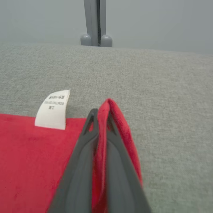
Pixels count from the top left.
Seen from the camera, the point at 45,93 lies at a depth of 15.0 cm.
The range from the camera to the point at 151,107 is 14.2 cm.
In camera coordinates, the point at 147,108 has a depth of 14.0 cm.
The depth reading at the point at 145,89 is 15.7 cm.
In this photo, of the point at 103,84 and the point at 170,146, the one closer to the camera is the point at 170,146.
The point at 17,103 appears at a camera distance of 14.0 cm.
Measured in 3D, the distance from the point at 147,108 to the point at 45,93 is 10.7 cm.
